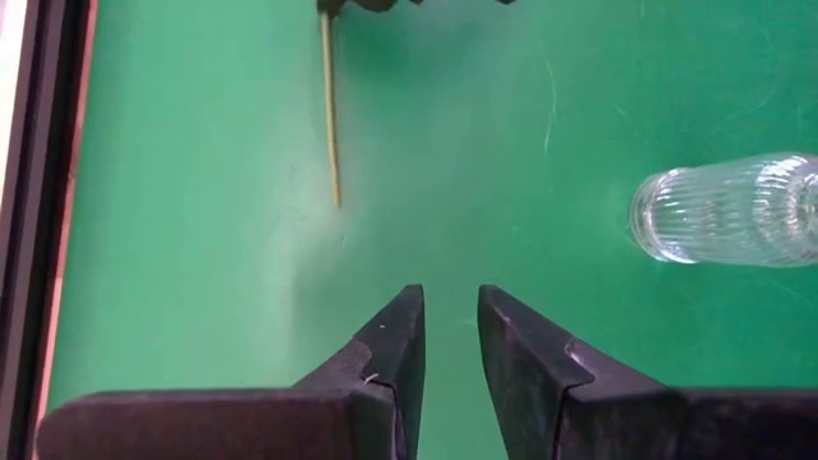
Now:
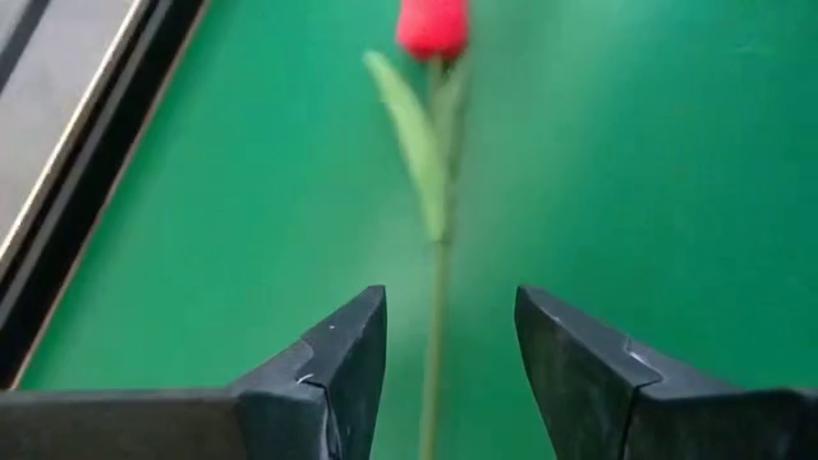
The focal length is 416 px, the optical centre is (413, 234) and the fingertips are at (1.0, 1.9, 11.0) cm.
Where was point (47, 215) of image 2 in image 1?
[29, 181]
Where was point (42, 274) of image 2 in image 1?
[39, 254]
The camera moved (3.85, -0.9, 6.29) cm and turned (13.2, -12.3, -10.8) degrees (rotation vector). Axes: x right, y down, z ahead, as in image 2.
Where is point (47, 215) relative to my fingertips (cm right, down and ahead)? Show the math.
In image 1: (29, 181)
Lens distortion: small
Corrected for the turn = (29, 181) rotated by (-13.2, 12.3, 10.8) degrees = (179, 226)
Disparity in x = 179 - 47 = 132 px
Pixels from centre = 179 - 413 = -234 px
Depth = (focal length * move right - pixels from centre * move ahead) / disparity = (416 * 3.85 - (-234) * 6.29) / 132 = (1601.6 - (-1471.86)) / 132 = 3073.46 / 132 = 23.3 cm
Right of the camera: about -20.8 cm
Down from the camera: about -1.1 cm
From the fingertips = (right, down, depth) - fingertips = (-20.8, -1.1, 23.3) - (1.0, 1.9, 11.0) = (-21.8, -3.0, 12.3) cm
Between the fingers? no
